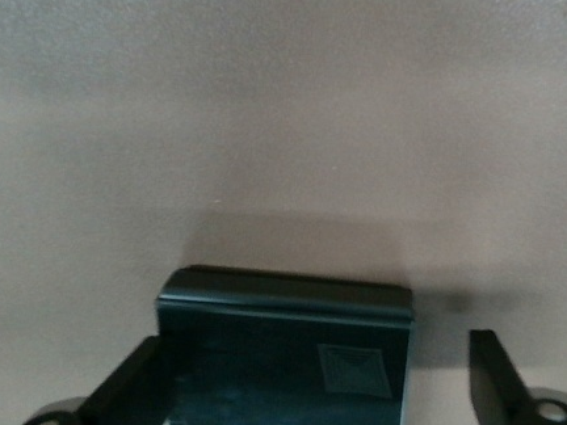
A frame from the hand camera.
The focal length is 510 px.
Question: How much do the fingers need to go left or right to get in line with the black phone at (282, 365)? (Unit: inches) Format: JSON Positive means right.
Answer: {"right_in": -0.4}

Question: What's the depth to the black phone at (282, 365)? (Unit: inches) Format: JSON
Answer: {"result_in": 5.5}

